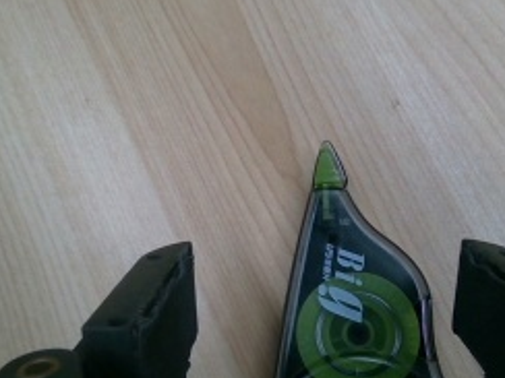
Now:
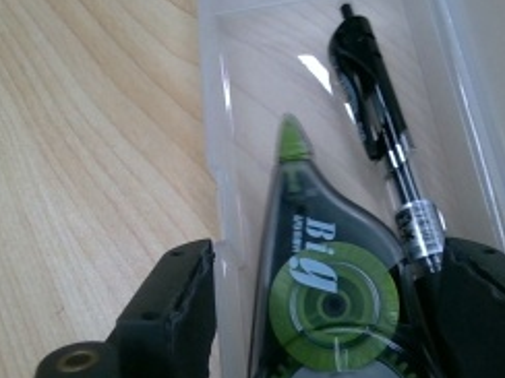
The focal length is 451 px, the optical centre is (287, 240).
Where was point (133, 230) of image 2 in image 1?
[466, 39]
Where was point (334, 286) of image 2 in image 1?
moved
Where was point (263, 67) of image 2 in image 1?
out of view
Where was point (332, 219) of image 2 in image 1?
moved
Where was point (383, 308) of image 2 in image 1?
moved
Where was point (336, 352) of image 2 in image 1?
moved
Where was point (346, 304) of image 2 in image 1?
moved
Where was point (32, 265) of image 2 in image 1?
[362, 59]
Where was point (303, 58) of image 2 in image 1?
out of view
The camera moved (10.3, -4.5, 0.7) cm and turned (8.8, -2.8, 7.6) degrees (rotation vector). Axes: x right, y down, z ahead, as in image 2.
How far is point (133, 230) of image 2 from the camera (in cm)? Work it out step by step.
In image 1: (466, 39)
Lens distortion: small
Without the rotation = (466, 39) rotated by (-8.8, 2.8, -7.6) degrees = (458, 92)
Parallax in x = 458 − 133 = 325 px
Pixels from centre = 458 − 287 = 171 px
Depth = (focal length × move right − pixels from centre × move ahead) ÷ parallax = (451 × 10.3 − 171 × 0.7) ÷ 325 = (4645.3 − 119.7) ÷ 325 = 4525.6 ÷ 325 = 13.9 cm
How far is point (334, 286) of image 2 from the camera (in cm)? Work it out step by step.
In image 1: it moved, so can't triangulate
Depth by eye ≈ 8.9 cm
